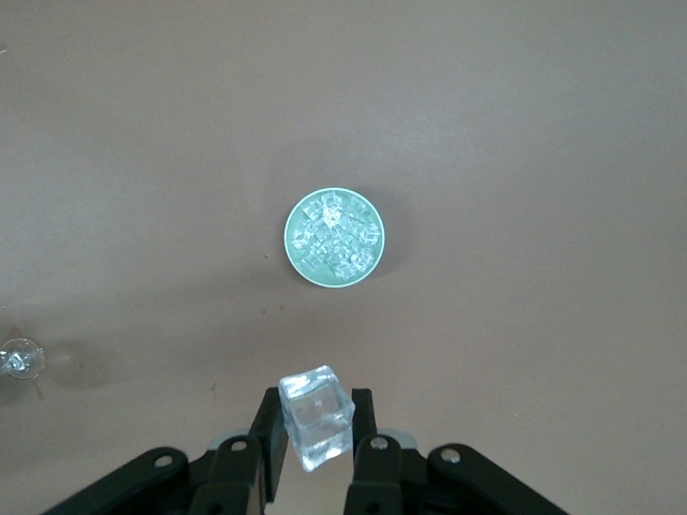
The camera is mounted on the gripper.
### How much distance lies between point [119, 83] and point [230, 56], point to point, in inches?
6.4

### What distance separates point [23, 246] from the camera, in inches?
24.4

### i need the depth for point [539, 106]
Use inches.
22.6

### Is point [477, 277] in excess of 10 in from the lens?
Yep

